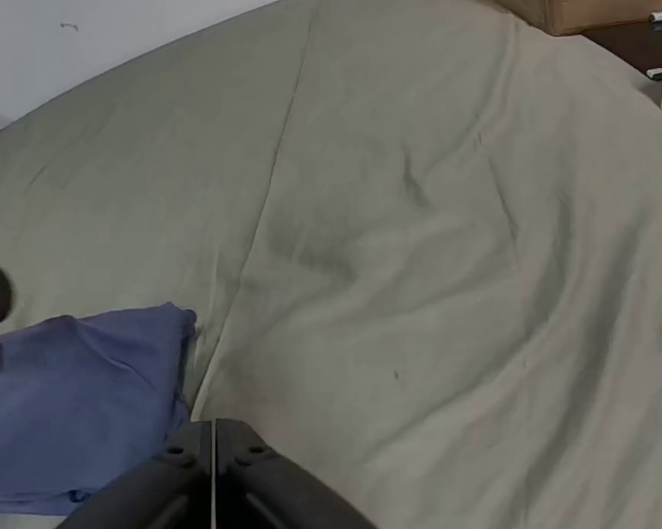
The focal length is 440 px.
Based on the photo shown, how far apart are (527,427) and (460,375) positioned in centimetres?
5.5

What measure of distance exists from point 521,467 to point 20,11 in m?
1.329

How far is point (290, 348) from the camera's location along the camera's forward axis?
1.025 feet

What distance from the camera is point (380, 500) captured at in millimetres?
233

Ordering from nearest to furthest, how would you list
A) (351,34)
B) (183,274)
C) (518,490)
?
(518,490)
(183,274)
(351,34)

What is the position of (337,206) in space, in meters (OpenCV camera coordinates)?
(0.006, -0.052, 0.399)

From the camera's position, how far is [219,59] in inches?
29.74

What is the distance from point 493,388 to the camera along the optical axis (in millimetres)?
264

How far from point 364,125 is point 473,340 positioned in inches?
11.11

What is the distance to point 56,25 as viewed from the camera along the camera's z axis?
0.873 metres

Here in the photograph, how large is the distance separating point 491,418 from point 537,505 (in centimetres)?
6.0

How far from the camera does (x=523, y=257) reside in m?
0.320

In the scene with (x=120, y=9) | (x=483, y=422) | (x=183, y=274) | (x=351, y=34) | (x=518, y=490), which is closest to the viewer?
(x=518, y=490)

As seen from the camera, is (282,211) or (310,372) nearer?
(310,372)

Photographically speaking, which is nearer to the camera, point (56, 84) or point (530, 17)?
point (530, 17)

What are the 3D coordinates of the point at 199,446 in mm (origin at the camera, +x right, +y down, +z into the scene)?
(-28, 42, 92)

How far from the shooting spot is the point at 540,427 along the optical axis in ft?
0.788

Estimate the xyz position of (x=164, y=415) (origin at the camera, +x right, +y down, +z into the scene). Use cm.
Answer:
(-10.6, 10.3, 26.6)

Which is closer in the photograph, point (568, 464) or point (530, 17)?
point (568, 464)

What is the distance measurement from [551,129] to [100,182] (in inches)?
22.44

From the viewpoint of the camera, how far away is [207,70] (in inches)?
28.56

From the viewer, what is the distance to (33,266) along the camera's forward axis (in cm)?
45.8

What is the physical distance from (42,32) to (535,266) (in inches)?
48.31
